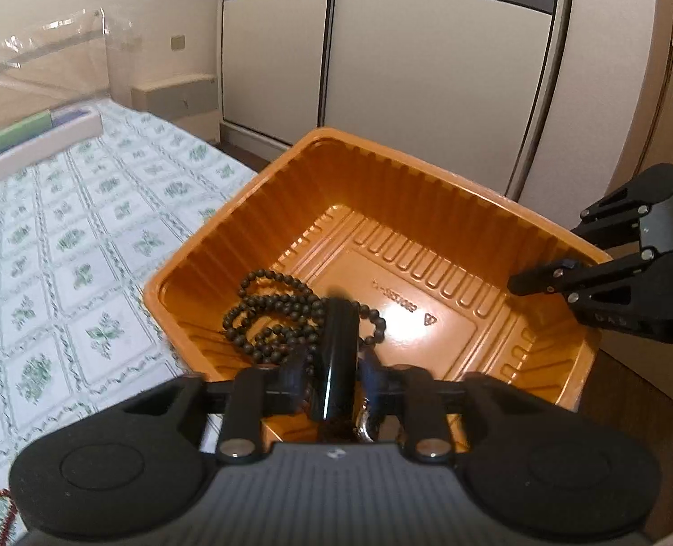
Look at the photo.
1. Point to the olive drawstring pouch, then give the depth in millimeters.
I can't answer that: there isn't an olive drawstring pouch in the photo.
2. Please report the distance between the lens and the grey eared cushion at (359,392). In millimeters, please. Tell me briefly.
I don't see any grey eared cushion in this image.
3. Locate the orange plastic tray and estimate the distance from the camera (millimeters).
(389,189), 266 mm
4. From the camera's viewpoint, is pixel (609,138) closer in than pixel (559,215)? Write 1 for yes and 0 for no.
1
